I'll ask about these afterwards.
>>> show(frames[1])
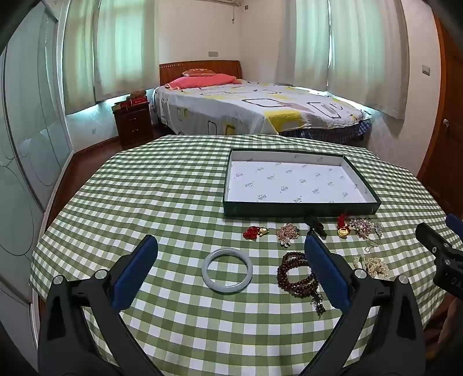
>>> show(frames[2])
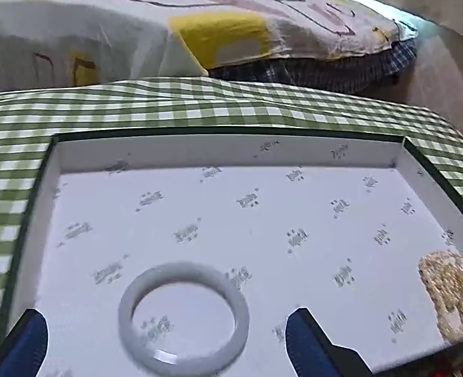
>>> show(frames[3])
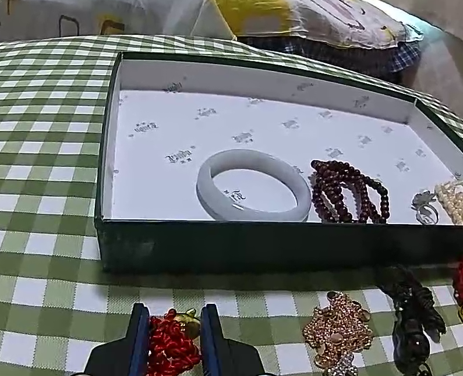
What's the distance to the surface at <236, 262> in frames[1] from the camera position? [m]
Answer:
0.239
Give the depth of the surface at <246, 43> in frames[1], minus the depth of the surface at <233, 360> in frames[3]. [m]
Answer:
2.134
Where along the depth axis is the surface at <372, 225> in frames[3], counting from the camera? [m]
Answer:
0.162
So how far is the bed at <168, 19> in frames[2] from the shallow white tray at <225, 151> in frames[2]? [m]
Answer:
0.305
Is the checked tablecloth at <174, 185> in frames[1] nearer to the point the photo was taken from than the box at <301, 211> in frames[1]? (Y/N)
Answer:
N
